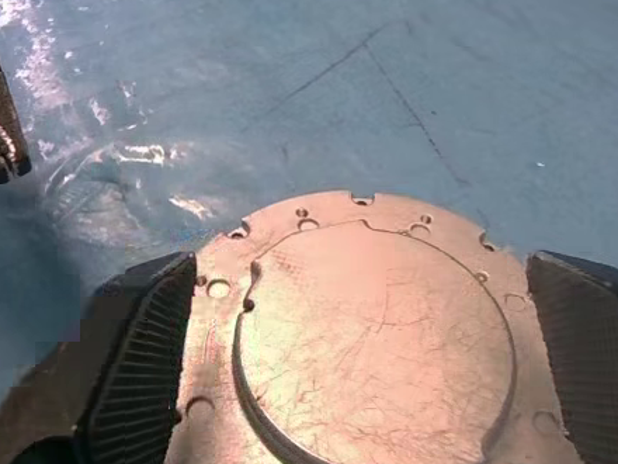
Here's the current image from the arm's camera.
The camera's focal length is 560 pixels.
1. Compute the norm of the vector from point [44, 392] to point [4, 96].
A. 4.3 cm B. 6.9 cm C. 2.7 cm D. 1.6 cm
B
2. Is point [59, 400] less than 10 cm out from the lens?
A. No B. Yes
B
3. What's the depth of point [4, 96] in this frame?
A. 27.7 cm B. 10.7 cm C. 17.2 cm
B
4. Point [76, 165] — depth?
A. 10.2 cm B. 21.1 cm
B
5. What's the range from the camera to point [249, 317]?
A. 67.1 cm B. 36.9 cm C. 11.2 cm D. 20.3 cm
C
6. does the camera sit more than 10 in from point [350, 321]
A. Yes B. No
B
